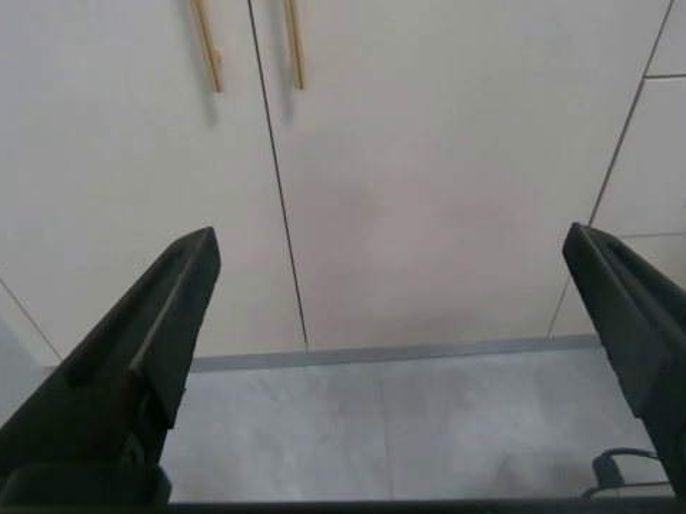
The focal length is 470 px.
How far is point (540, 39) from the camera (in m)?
0.456
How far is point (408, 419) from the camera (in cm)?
82.3
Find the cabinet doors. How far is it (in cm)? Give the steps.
Pixel: (448, 170)
Edges: (283, 174), (603, 174)
Size in the image = 603 - 283 = 320 px
Real size ~ 38.7 cm
Depth = focal length * real size / size in the image = 470 * 38.7 / 320 = 56.8 cm
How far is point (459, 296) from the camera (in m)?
0.707
